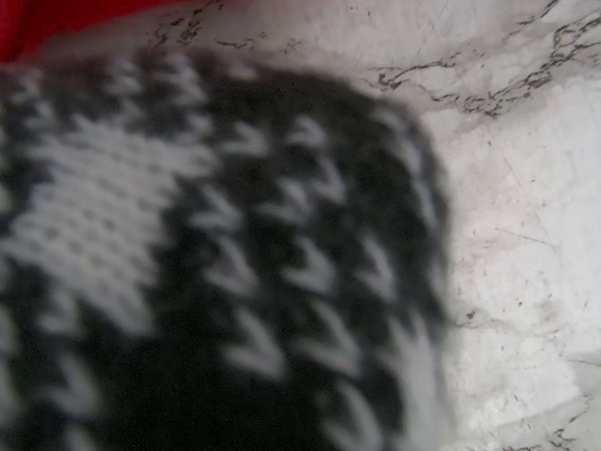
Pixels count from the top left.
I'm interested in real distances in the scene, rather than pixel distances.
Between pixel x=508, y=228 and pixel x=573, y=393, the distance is 79mm.
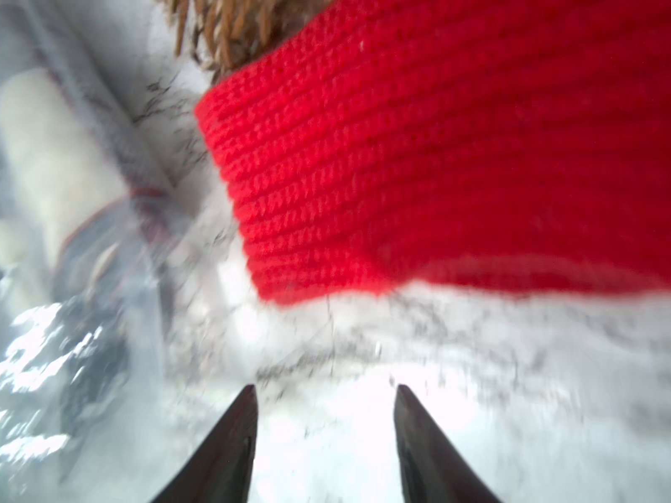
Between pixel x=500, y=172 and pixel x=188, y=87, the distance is 181mm.
